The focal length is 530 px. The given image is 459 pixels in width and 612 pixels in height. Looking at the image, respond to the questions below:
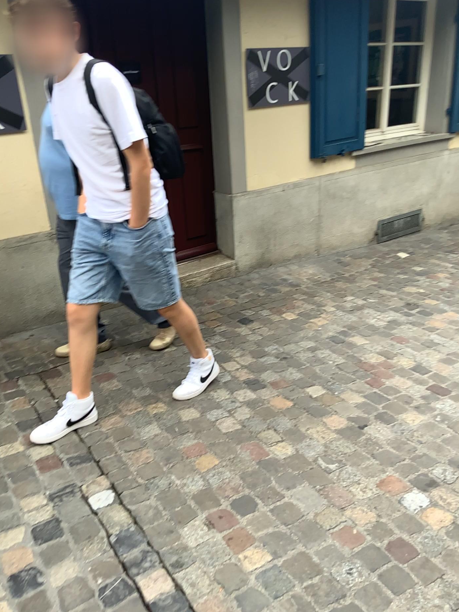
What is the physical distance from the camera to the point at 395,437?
2.21 meters

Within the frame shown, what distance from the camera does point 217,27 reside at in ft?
11.7

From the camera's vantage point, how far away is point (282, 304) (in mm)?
3631

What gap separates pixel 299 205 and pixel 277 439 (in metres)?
2.63

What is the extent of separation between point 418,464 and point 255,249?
2439 mm

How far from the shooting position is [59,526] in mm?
1763

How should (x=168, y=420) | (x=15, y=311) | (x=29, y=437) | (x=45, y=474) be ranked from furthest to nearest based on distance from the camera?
(x=15, y=311), (x=168, y=420), (x=29, y=437), (x=45, y=474)

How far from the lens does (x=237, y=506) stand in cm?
184

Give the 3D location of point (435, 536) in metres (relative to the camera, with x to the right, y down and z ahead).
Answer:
(0.67, 0.75, 1.72)

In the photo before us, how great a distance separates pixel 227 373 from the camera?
274 cm

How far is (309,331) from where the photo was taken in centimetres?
322

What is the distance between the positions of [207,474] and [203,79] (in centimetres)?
276

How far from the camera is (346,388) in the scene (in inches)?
103

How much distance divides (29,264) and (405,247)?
10.9 ft

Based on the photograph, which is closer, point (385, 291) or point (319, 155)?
point (385, 291)

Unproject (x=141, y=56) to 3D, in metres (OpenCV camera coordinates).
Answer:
(-0.57, -1.61, 3.37)

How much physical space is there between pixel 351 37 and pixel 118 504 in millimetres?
3712

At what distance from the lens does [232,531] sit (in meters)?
1.73

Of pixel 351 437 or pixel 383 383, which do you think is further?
pixel 383 383

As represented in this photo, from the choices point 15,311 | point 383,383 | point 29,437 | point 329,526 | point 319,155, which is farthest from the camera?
point 319,155

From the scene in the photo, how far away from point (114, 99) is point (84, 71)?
14cm

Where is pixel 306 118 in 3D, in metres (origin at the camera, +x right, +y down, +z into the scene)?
(0.63, -1.52, 4.25)

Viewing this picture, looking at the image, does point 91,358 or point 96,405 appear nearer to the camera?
point 91,358
